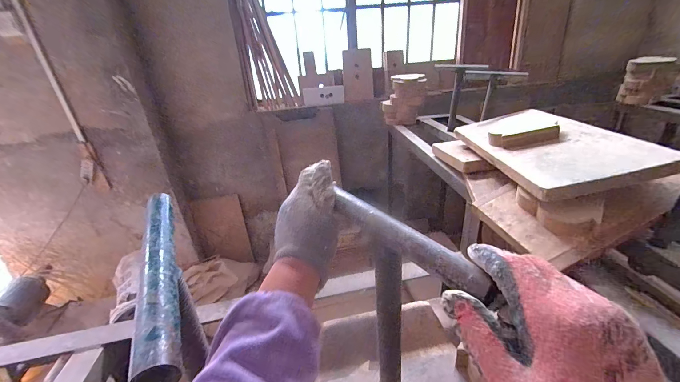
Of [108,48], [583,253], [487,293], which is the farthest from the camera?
[108,48]

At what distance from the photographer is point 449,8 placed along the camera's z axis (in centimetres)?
169.8

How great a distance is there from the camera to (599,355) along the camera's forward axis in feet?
0.500

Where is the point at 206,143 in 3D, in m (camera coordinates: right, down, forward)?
(-0.766, -0.273, 1.711)

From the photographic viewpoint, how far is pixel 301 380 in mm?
245

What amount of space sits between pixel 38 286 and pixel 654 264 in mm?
1920

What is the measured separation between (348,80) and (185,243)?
55.10 inches

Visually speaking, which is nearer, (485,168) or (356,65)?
(485,168)

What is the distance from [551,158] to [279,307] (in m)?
0.677

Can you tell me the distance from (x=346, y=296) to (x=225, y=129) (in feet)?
4.616

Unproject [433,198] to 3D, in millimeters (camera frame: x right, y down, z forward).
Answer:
(610, 48, 1950)

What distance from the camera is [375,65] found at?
5.645ft

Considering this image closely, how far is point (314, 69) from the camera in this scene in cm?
172.6

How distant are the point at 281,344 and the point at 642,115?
7.533ft

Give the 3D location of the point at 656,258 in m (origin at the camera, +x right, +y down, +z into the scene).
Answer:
(0.606, 0.130, 0.573)

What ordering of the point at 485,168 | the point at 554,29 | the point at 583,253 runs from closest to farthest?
the point at 583,253, the point at 485,168, the point at 554,29

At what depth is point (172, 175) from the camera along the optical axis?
66.96 inches

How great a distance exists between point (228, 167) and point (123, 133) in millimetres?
529

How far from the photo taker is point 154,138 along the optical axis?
1.575 m

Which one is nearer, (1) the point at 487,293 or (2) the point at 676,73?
(1) the point at 487,293

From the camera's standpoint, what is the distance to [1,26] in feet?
4.065

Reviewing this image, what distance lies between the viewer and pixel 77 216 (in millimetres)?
1573

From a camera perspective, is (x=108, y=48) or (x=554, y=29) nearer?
(x=108, y=48)
